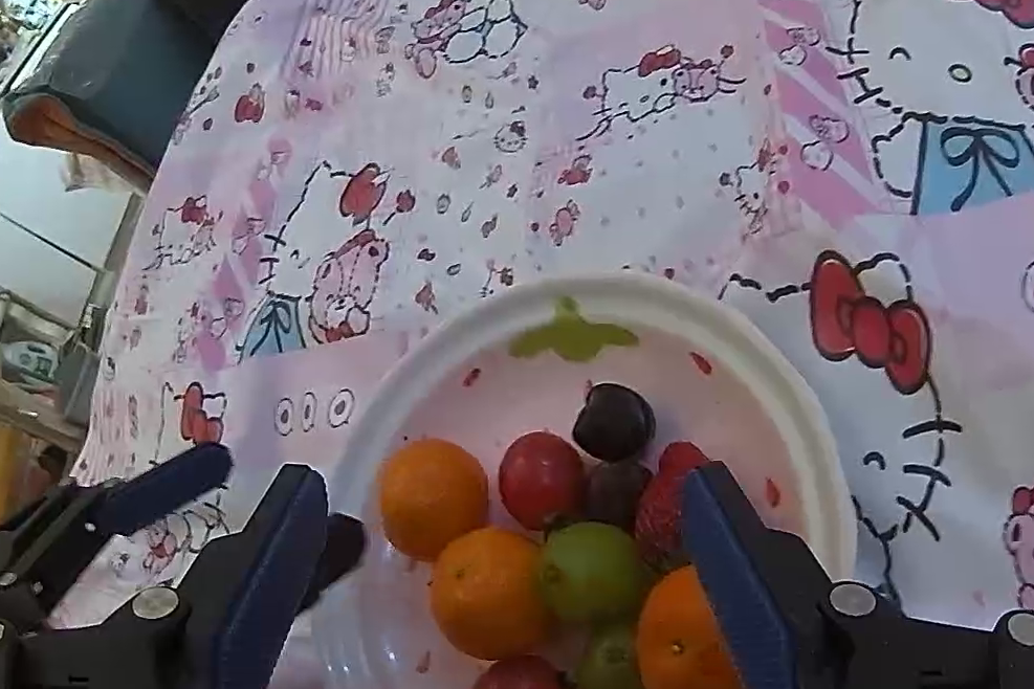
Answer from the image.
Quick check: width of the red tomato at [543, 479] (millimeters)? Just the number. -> 30
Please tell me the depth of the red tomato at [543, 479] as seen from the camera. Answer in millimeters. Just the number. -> 206
